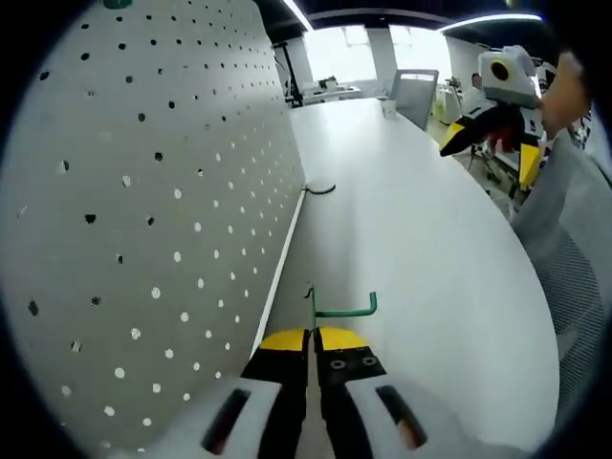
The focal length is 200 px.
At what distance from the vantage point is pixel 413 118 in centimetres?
79.9

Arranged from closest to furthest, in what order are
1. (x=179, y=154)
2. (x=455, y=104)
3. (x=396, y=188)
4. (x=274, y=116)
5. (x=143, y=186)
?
(x=143, y=186) < (x=179, y=154) < (x=274, y=116) < (x=396, y=188) < (x=455, y=104)

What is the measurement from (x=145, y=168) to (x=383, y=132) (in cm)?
67.1

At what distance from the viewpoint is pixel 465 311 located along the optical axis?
0.148 metres

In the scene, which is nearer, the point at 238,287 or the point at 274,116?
the point at 238,287

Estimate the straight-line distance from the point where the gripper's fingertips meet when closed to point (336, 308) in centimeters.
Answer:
7.9

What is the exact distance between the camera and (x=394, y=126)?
61.6cm

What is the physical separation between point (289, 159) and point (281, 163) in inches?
1.41

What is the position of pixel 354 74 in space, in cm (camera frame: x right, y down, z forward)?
(114.1, -396.4, 378.8)

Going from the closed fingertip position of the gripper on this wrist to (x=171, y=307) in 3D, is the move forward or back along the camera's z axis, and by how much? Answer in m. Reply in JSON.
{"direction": "back", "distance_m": 0.036}

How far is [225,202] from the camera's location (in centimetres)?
14.6

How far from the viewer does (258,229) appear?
19.9 centimetres

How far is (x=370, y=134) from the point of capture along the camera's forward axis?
1.884 ft

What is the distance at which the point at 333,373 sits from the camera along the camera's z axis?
0.197 feet

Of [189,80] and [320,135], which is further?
[320,135]

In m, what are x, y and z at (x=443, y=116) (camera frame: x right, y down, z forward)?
(2.749, -2.392, 2.924)

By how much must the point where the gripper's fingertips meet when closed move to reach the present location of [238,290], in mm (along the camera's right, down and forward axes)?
(-56, -3, 33)

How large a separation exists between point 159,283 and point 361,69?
5.640 metres

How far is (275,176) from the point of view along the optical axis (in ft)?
0.801

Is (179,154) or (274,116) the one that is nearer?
(179,154)

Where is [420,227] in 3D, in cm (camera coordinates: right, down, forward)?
(15.2, -0.9, 24.6)

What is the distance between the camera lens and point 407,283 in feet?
0.633

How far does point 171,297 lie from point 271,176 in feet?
0.587

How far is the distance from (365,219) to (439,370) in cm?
21.7

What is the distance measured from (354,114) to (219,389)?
3.594 ft

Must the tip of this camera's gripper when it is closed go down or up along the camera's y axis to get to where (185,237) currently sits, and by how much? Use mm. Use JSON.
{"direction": "up", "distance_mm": 48}

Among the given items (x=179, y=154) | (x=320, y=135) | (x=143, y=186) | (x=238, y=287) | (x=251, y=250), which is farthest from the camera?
(x=320, y=135)
